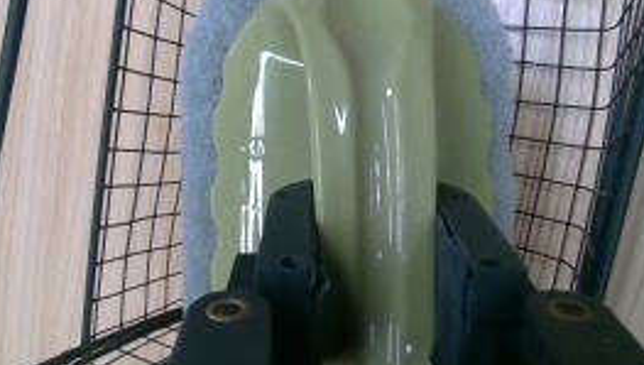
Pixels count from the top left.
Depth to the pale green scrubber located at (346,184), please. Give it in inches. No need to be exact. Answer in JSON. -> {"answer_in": 4}
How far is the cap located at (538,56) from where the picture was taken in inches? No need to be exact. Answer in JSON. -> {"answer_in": null}
